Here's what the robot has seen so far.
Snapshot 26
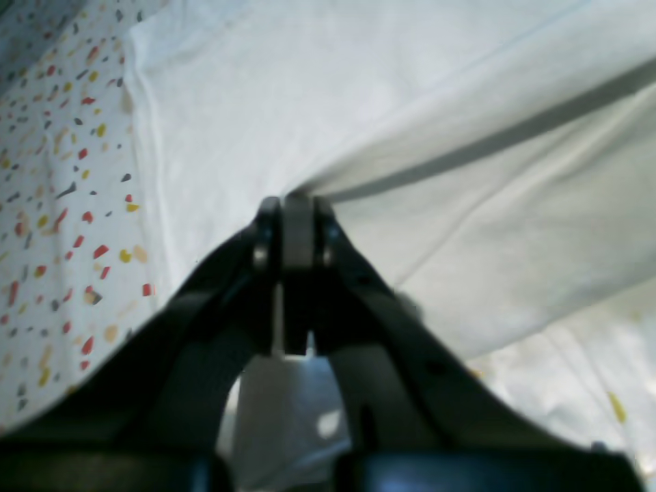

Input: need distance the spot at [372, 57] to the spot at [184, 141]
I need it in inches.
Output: 5.1 in
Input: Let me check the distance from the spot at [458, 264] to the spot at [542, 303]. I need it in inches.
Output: 1.2 in
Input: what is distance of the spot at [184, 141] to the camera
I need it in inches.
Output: 9.6 in
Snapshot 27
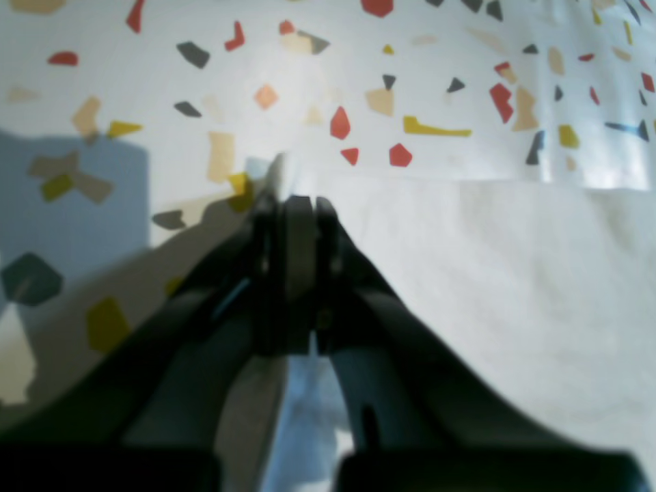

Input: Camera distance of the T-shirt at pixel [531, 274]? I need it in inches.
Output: 6.3 in
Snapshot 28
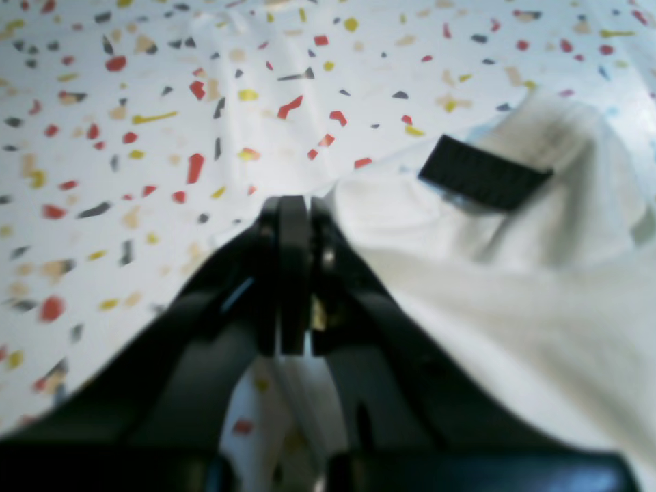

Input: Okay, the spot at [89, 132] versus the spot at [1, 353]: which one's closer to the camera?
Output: The spot at [1, 353]
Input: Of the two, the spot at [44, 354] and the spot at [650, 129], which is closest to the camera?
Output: The spot at [44, 354]
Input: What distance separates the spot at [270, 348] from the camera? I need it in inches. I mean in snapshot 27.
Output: 3.9 in
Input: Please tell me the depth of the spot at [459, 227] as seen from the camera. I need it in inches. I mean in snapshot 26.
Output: 6.2 in
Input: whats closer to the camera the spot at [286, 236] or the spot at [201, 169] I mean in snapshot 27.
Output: The spot at [286, 236]
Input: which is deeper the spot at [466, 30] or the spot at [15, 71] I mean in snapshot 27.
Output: The spot at [466, 30]
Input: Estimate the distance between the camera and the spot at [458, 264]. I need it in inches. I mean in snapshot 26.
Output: 6.2 in
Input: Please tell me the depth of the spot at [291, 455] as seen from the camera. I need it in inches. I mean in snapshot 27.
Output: 4.2 in
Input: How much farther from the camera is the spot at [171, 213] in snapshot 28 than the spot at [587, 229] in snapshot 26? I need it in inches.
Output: 2.3 in
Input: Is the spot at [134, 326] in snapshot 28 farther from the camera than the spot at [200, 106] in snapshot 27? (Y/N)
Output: Y
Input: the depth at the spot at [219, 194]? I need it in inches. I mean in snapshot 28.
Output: 8.1 in
